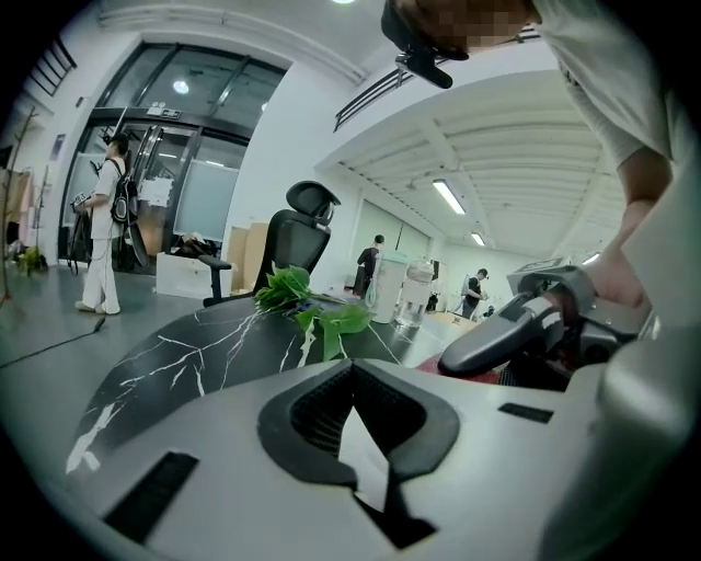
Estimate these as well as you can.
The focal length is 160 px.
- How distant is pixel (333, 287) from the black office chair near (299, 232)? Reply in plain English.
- The distance is about 275 cm.
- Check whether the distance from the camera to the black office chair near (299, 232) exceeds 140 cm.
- No
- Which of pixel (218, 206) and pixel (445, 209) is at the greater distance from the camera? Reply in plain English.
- Pixel (445, 209), it's more distant.
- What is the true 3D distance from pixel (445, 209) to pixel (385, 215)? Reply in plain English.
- My estimate is 149 cm.
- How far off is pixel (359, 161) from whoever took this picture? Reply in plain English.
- Close to 257 cm.
